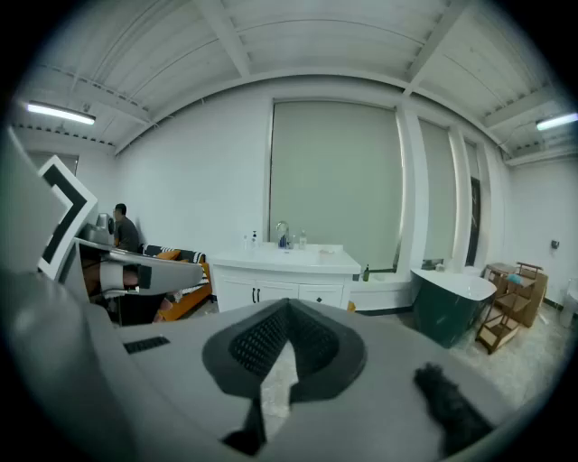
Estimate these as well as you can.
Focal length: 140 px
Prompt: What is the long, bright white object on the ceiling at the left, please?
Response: A tube light

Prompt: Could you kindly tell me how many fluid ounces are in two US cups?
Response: Two US cups hold 16 US fluid ounces.

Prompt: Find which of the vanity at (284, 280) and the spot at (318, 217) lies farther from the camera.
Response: spot at (318, 217)

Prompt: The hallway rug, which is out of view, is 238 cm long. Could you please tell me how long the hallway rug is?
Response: 238 cm

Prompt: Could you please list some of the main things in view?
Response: Sink cabinet, bathtub, person, window blinds, ceiling lights

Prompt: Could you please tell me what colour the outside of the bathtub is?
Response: The outside of the bathtub is dark green.

